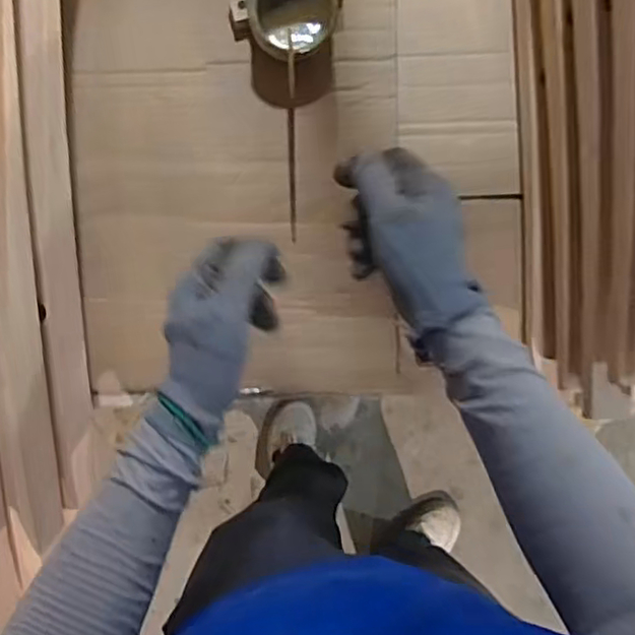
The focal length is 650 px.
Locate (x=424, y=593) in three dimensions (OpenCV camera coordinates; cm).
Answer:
(6.3, 16.5, 39.1)

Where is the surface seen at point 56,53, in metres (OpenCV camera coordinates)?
(-0.238, -0.240, 0.585)

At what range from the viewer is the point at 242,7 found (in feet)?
2.190

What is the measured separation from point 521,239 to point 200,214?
1.039ft

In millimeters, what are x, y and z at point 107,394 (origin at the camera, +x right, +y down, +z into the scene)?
(-219, 81, 658)

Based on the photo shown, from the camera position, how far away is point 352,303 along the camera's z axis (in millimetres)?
664

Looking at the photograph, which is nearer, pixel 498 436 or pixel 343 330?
pixel 498 436

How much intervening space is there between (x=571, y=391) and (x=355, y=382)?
0.191m

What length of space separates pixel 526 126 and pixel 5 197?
47.0 centimetres

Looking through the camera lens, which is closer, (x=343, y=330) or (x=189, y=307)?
(x=189, y=307)

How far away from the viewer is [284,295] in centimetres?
66.6

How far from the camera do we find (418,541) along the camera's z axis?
1293 millimetres

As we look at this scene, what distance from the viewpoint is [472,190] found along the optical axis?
0.674 m

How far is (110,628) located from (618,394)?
388mm

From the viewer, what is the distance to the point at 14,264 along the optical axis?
0.483m

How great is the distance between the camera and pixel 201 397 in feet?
1.299

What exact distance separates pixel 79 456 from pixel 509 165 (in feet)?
1.629

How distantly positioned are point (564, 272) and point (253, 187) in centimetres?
30.4

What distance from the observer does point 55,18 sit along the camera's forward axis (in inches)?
23.12

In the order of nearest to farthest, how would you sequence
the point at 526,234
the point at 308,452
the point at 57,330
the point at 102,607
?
1. the point at 102,607
2. the point at 57,330
3. the point at 526,234
4. the point at 308,452

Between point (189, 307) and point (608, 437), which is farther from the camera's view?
point (608, 437)

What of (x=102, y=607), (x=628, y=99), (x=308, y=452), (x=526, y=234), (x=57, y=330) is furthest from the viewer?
(x=308, y=452)

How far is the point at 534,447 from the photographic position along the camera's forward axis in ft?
1.282
